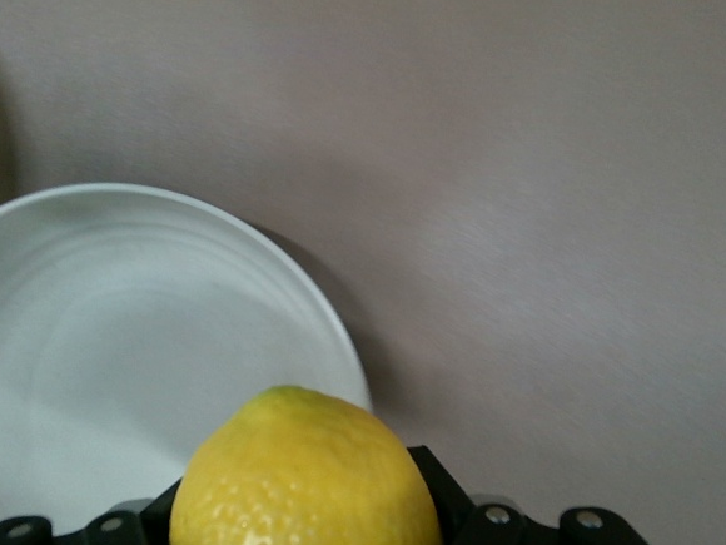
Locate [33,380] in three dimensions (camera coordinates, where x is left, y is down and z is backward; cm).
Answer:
(13.9, 4.5, -19.9)

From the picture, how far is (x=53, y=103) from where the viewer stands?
19.5 centimetres

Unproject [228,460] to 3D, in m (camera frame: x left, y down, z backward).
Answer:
(0.028, 0.039, -0.100)

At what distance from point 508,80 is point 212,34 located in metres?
0.119

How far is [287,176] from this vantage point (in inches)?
7.72

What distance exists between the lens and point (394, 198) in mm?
197

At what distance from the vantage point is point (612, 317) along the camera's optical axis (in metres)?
0.200

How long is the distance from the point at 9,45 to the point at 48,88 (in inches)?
0.89

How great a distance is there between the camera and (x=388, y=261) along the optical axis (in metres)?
0.198

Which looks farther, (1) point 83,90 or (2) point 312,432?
(1) point 83,90

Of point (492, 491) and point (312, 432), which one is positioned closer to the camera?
point (312, 432)

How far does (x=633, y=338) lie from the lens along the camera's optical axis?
0.200m

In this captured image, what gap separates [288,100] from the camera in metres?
0.194

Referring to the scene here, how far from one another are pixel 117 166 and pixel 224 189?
0.150 ft

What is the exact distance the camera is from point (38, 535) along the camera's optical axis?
0.325ft

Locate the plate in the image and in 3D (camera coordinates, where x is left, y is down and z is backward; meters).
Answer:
[102,343], at (0.109, 0.030, -0.198)

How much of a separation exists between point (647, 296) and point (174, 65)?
21.4 cm

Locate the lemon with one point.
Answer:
[304, 490]
